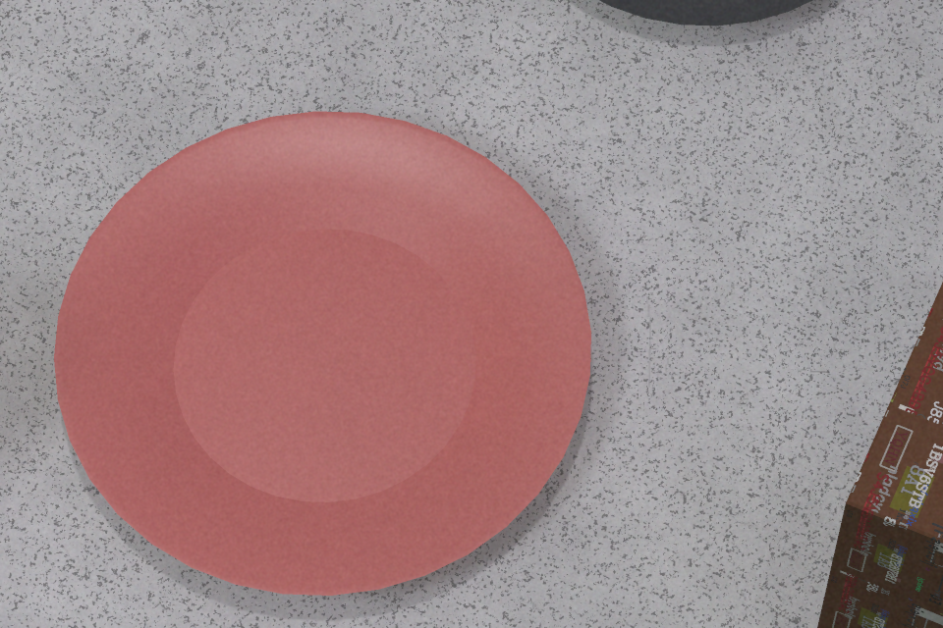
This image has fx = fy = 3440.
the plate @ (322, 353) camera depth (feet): 4.2
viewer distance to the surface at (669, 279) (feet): 4.2
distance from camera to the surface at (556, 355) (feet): 4.1
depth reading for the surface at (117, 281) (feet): 4.2
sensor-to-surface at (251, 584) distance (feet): 4.0
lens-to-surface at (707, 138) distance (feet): 4.3
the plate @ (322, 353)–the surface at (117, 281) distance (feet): 0.3
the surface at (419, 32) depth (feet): 4.4
